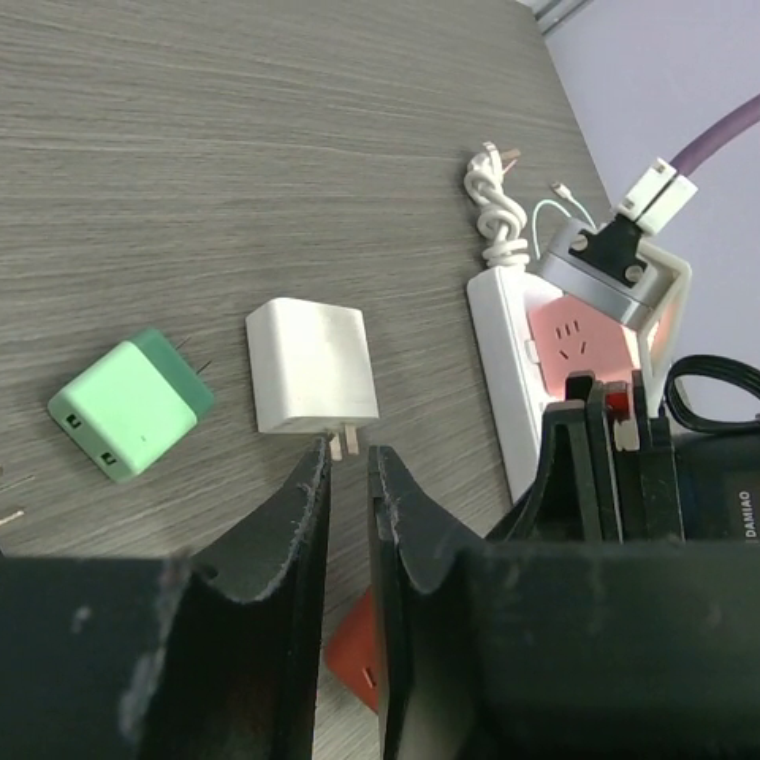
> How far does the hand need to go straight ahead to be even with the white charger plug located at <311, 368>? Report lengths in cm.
10.2 cm.
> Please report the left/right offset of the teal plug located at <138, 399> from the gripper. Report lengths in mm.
Left: 79 mm.
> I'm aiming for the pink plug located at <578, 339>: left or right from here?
Right.
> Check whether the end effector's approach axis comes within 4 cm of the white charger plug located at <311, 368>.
No.
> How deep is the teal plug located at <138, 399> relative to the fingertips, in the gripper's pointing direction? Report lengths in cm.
5.9 cm.
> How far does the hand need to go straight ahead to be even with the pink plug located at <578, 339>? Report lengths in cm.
18.4 cm.
